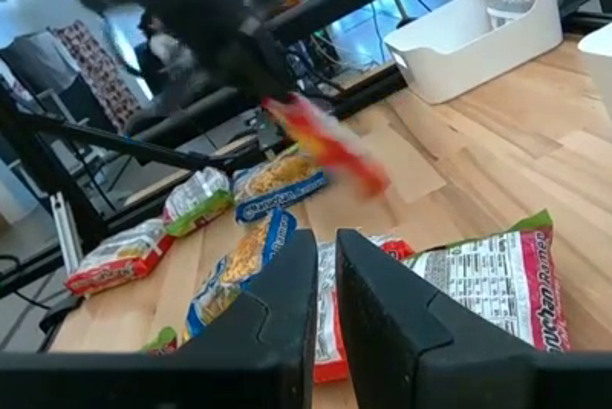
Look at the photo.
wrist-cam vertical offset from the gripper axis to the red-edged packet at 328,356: 14.8 cm down.
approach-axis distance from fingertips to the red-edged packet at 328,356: 13.2 cm.
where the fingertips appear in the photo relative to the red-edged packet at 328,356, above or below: Above.
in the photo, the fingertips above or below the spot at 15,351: Above.
